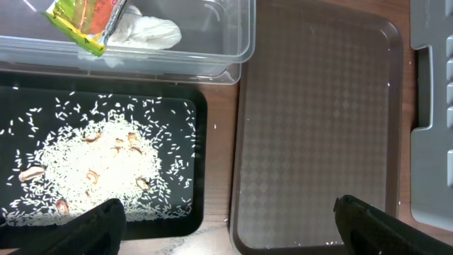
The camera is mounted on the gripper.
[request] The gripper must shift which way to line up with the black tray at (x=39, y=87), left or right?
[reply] Left.
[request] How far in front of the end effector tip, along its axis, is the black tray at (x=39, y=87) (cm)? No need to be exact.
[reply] 20 centimetres.
